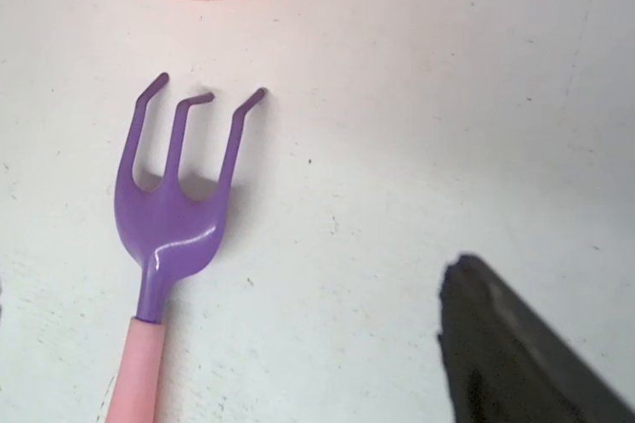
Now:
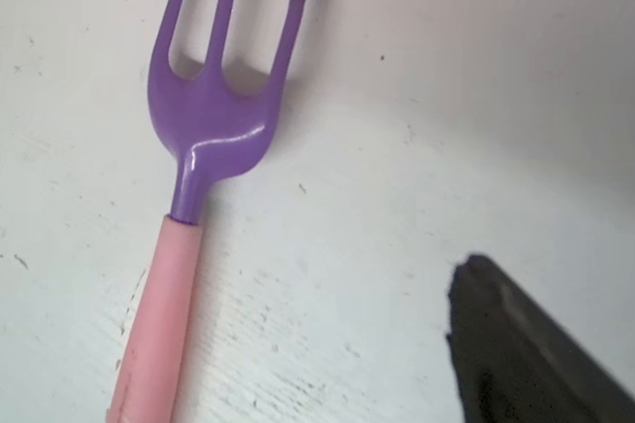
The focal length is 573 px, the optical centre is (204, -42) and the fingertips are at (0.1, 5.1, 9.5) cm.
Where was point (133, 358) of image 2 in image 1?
out of view
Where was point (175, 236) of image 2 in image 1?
[142, 335]
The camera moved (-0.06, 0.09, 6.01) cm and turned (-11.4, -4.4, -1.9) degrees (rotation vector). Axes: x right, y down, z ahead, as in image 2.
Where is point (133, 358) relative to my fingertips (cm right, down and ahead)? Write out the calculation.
In image 1: out of view, so can't triangulate
Estimated depth ≈ 22.5 cm
Right of the camera ≈ -2.8 cm
Down from the camera ≈ 14.7 cm
Offset = (right, down, depth) − fingertips = (-2.8, 14.7, 22.5) − (0.1, 5.1, 9.5) = (-2.9, 9.6, 13.0) cm
Between the fingers? no
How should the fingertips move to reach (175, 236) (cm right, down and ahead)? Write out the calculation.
In image 1: (142, 335)
Lens distortion: small, but non-square pixels can throw off triangulation
Estimated depth ≈ 23.4 cm
Right of the camera ≈ -1.2 cm
Down from the camera ≈ 10.6 cm
Offset = (right, down, depth) − fingertips = (-1.2, 10.6, 23.4) − (0.1, 5.1, 9.5) = (-1.3, 5.5, 13.9) cm
Between the fingers? no
